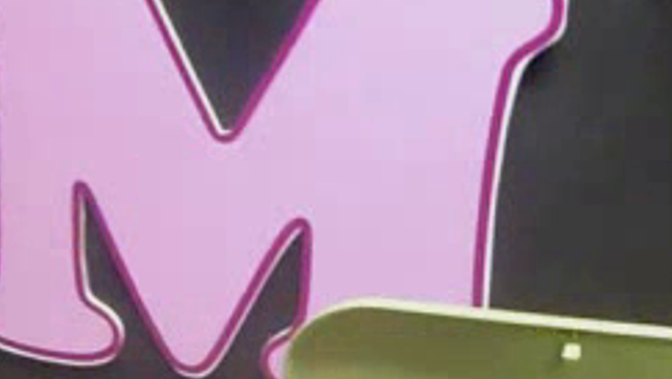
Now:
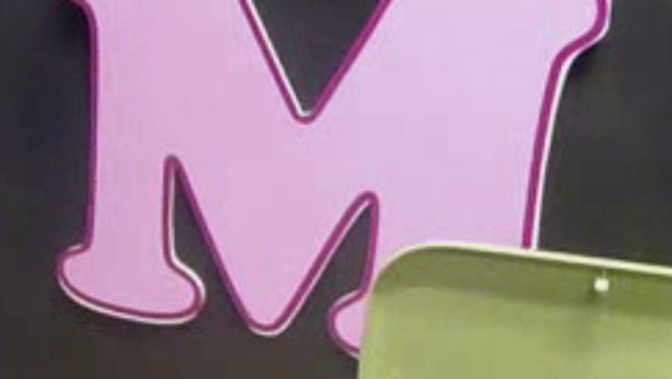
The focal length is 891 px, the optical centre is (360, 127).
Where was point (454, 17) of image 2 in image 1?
[392, 18]
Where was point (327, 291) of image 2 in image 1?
[258, 328]
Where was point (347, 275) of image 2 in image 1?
[278, 310]
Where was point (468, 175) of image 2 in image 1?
[411, 196]
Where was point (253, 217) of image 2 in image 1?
[172, 246]
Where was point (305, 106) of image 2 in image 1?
[225, 122]
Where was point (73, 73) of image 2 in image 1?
out of view
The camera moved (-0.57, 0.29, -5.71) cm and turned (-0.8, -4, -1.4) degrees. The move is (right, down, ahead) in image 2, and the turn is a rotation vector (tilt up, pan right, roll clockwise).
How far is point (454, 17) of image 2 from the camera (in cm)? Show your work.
Match in image 1: (392, 18)
Lens distortion: too large to triangulate
Depth by eye: about 49.9 cm
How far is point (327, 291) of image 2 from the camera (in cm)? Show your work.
Match in image 1: (258, 328)
Lens distortion: too large to triangulate
Depth by eye: about 55.8 cm
